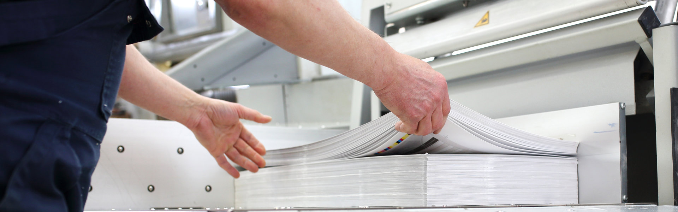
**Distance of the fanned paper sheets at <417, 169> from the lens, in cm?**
94.8 centimetres

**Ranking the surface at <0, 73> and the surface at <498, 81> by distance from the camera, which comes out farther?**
the surface at <498, 81>

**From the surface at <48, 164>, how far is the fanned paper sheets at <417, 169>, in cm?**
56.9 centimetres

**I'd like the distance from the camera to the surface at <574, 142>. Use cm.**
109.8 centimetres

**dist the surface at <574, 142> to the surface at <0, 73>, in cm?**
99.3 centimetres

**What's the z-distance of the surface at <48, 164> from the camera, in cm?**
66.2 centimetres

